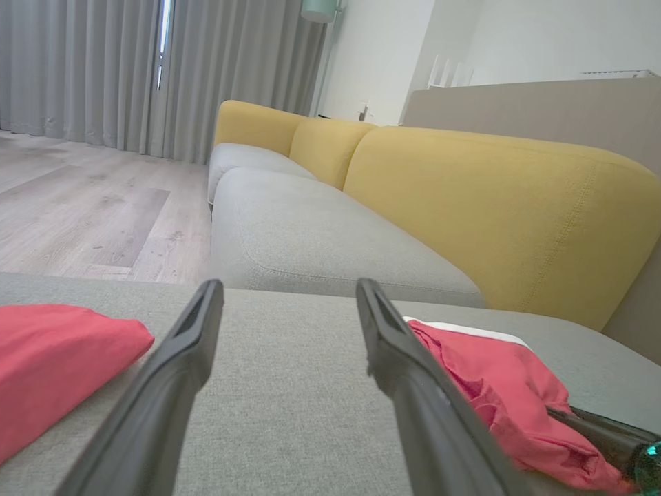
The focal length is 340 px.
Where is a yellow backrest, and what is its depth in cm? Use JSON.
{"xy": [539, 212], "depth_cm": 70.4}
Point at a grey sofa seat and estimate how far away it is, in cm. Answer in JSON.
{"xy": [301, 240], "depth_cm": 69.8}
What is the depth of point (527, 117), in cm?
111.0
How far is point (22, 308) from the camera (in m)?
0.212
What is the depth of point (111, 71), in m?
3.003
